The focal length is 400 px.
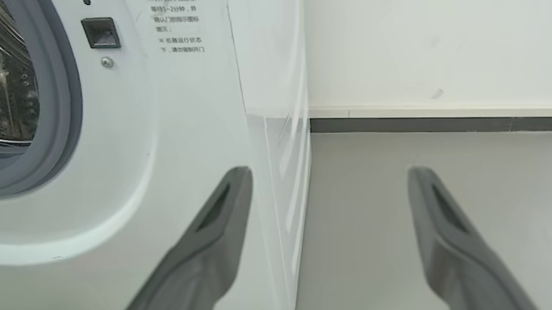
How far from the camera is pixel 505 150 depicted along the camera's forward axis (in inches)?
34.76

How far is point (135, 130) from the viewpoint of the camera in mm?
352

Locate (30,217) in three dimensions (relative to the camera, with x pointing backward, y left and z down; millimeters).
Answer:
(-447, 259, 66)

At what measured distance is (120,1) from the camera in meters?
0.284

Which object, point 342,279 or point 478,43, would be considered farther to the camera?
point 478,43

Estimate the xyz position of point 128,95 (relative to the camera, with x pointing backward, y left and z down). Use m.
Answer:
(-0.331, 0.116, -0.048)

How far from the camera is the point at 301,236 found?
71.5 cm

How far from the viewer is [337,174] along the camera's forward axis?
0.887 metres

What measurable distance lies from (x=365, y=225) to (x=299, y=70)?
32.0 cm

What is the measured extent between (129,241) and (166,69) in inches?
8.04

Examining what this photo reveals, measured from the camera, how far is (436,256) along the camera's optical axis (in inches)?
3.42

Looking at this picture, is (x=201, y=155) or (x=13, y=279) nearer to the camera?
(x=201, y=155)

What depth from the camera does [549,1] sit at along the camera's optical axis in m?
0.731

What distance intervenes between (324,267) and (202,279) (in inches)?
25.36

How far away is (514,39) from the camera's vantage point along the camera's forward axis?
78.8cm

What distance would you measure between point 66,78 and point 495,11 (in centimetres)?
78.7

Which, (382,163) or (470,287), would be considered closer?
(470,287)
